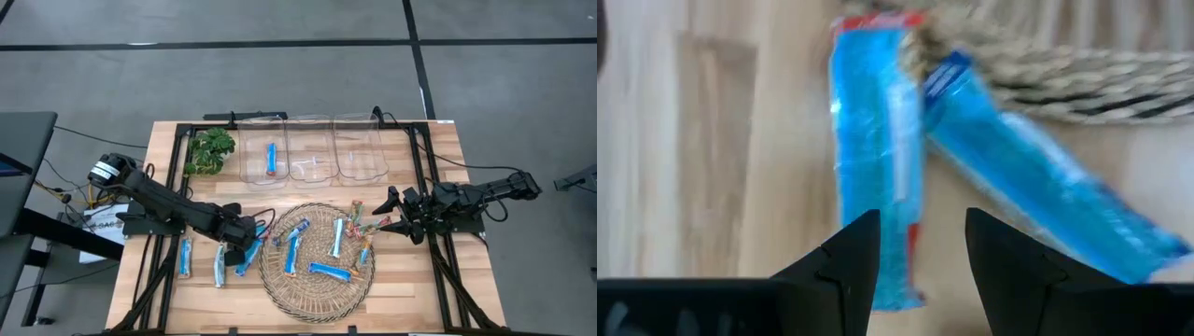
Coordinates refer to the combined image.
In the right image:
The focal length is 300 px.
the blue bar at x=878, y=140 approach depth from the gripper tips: 2.2 centimetres
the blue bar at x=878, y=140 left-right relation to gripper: left
